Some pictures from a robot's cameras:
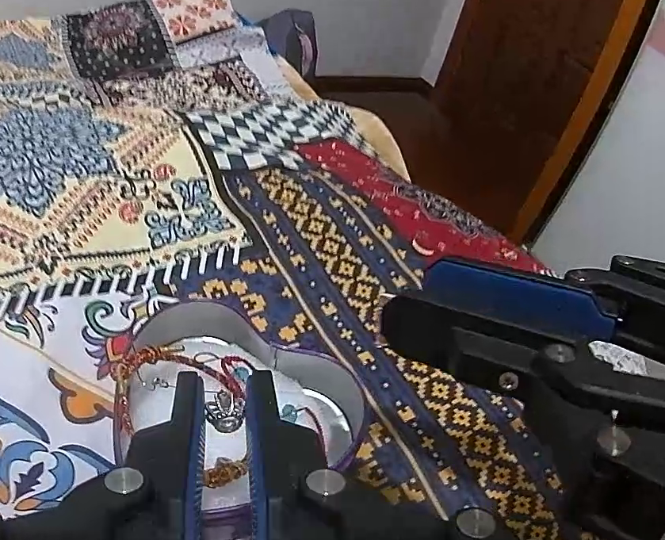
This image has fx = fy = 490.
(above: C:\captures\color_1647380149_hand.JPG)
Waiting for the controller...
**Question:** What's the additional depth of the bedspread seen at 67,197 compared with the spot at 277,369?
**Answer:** 4.1 centimeters.

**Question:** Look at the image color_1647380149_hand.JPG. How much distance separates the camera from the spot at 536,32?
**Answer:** 161.7 centimeters.

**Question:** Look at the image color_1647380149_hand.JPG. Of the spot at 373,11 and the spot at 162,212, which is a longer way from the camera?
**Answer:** The spot at 373,11.

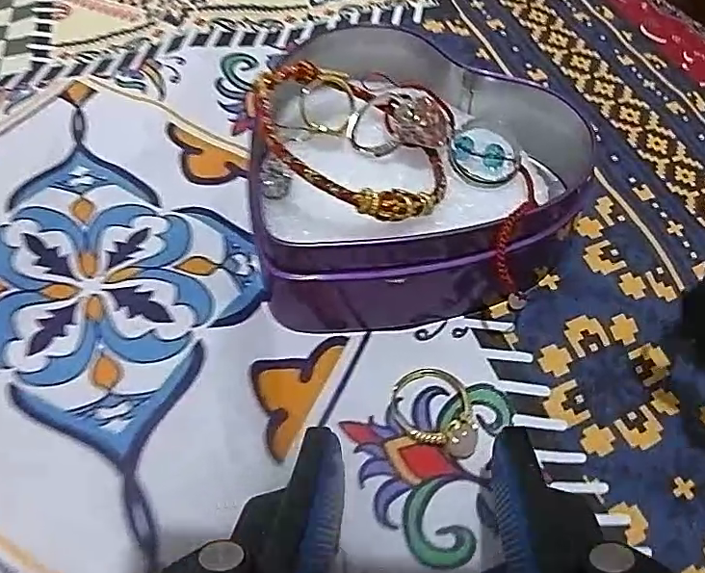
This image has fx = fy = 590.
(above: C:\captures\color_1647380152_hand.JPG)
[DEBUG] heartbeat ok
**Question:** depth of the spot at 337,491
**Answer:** 11.0 centimeters.

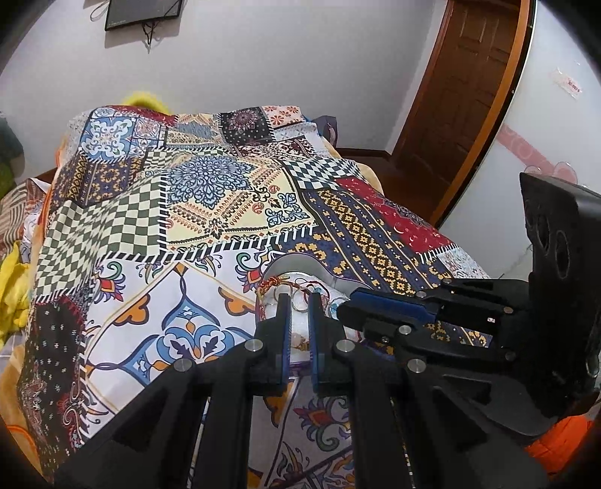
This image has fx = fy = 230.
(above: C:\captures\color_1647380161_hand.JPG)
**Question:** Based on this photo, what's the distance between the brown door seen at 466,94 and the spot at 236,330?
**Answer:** 201.1 centimeters.

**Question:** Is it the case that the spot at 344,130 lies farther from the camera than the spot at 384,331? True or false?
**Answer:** True.

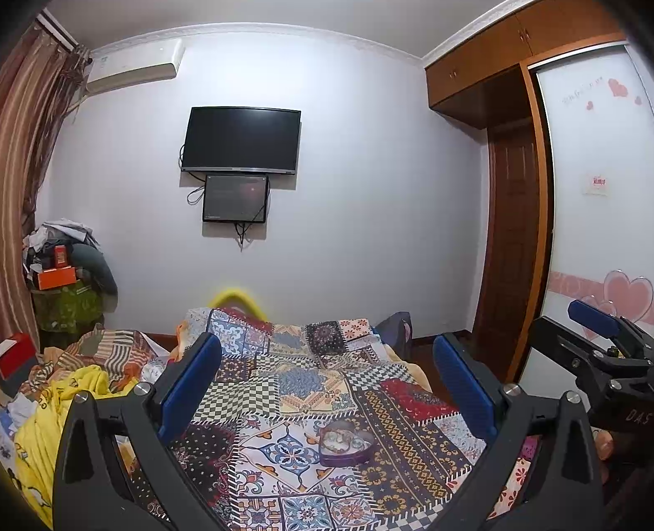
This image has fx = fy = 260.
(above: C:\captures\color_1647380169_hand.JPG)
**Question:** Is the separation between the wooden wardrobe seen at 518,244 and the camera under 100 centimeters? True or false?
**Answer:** False.

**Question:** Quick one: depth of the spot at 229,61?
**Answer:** 128.3 centimeters.

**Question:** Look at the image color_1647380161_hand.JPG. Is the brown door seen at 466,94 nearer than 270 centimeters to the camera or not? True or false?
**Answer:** True.

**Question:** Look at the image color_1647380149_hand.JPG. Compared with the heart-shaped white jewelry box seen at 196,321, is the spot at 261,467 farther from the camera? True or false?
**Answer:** False.

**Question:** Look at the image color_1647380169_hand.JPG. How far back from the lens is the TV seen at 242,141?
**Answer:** 136.7 centimeters.

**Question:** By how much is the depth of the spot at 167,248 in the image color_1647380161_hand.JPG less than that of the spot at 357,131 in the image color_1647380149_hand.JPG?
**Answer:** 33.9 centimeters.

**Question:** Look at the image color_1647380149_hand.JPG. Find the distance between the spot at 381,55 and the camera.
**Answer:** 194.5 centimeters.

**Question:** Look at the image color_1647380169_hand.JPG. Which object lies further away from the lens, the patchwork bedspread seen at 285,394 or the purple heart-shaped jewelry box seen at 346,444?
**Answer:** The patchwork bedspread.

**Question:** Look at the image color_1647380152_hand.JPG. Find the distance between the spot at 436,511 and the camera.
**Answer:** 12.7 centimeters.

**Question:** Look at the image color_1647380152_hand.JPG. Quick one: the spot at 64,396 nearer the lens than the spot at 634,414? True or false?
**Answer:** True.

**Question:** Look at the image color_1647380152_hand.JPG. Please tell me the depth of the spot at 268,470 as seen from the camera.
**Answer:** 11.9 centimeters.

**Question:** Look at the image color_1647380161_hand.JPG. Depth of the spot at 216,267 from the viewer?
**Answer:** 20.4 centimeters.

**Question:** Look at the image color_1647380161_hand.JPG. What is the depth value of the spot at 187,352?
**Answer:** 14.0 centimeters.

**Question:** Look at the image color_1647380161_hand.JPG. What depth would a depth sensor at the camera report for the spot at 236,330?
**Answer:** 17.1 centimeters.

